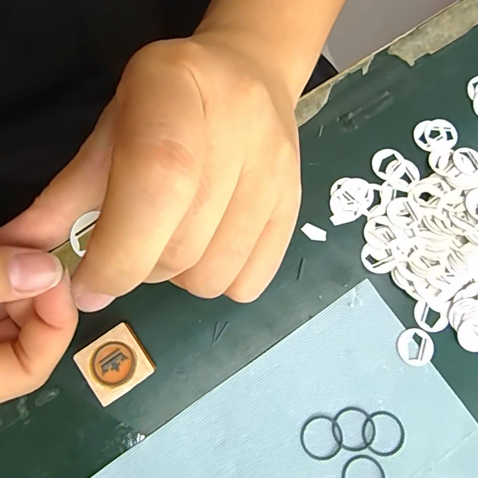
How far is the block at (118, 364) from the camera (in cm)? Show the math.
Endpoints: (87, 382), (142, 345)
Actual size ≈ 3.3 cm
Apparent size = √((142 - 87)² + (382 - 345)²) = 66 px
Focal length ≈ 400 px
Distance = focal length · actual size / apparent size = 400 · 3.3 / 66 = 20.0 cm
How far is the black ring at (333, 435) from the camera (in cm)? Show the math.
Endpoints: (321, 414), (321, 460)
Actual size ≈ 2.2 cm
Apparent size = 460 - 414 = 46 px
Distance = focal length · actual size / apparent size = 400 · 2.2 / 46 = 19.1 cm
